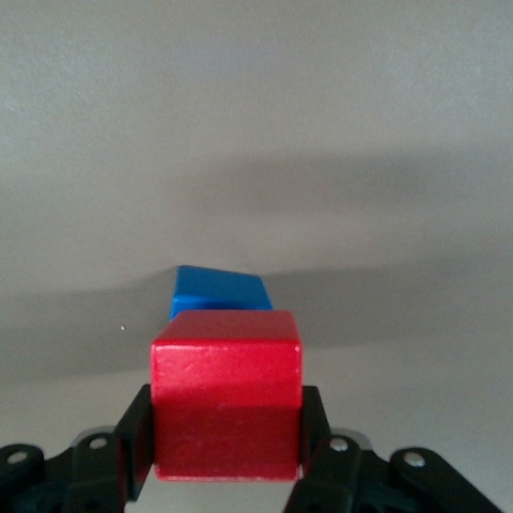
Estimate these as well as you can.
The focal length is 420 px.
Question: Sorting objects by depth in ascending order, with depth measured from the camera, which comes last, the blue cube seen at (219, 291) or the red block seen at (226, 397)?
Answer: the blue cube

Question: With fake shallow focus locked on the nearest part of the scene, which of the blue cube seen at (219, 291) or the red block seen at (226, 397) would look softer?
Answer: the blue cube

